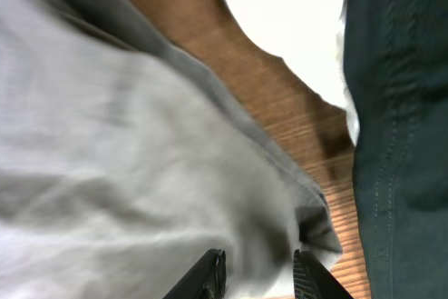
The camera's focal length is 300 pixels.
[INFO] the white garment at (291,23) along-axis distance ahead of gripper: 1.8cm.
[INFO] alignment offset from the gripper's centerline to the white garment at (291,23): Right: 0.9cm, then up: 7.1cm.
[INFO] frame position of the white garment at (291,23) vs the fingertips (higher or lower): Higher.
